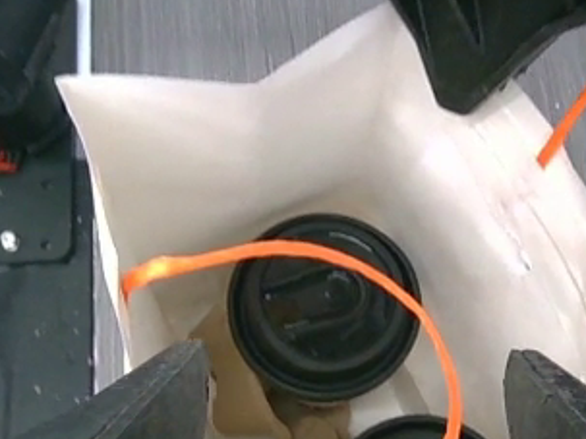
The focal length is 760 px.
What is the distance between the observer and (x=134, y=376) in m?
0.125

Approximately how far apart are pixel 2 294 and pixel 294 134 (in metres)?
0.271

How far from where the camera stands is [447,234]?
0.954 ft

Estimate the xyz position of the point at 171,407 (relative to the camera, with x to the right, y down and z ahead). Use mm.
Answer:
(-20, 31, 123)

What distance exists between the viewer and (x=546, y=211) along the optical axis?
0.755 feet

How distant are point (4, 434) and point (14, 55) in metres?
0.210

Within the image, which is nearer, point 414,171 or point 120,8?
point 414,171

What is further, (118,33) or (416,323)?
(118,33)

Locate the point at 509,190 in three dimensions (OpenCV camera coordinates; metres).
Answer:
(0.071, -0.009, 0.244)

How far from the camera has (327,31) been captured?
0.540m

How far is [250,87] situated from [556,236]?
0.346 ft

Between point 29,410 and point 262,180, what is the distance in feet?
0.773

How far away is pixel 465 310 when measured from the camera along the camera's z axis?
0.304m

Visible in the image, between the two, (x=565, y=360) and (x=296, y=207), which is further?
(x=296, y=207)

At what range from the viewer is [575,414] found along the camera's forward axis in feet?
0.327

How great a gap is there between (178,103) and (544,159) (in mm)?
109

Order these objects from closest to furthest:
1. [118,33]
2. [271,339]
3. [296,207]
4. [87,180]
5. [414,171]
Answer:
[414,171], [271,339], [296,207], [87,180], [118,33]

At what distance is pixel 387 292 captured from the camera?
0.328m

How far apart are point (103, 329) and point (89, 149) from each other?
0.857ft

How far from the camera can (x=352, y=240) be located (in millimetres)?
343

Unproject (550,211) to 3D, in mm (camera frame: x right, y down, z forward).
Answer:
(80, -2, 229)

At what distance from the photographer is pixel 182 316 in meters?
0.383

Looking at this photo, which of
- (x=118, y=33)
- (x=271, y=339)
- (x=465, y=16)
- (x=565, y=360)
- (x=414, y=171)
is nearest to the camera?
(x=465, y=16)
